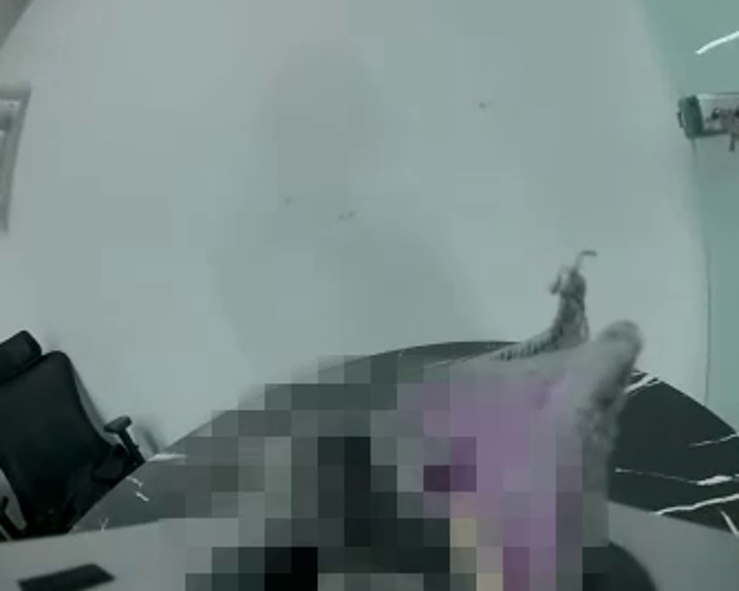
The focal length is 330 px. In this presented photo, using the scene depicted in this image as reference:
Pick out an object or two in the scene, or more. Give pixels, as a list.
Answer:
- cloth (550, 413)

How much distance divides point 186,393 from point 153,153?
75.0 cm

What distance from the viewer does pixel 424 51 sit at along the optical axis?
637 mm

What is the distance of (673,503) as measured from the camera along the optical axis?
0.482 ft

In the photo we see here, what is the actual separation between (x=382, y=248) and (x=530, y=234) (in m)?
0.333

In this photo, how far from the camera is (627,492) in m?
0.176

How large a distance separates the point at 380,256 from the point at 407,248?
66 mm

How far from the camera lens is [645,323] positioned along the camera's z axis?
0.614 meters

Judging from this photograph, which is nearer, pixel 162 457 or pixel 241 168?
pixel 162 457

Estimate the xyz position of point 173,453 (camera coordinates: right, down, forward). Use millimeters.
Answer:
(-335, 255, 497)

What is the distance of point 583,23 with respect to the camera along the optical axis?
1.670ft

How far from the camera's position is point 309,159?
2.545ft

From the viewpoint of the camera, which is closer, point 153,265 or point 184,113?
point 184,113

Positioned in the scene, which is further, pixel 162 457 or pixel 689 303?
pixel 689 303

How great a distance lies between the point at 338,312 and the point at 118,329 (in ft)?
2.916

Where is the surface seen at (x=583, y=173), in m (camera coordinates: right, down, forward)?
(0.443, -0.268, 0.596)

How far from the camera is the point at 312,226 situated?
80.8 centimetres

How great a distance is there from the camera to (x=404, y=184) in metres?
0.722
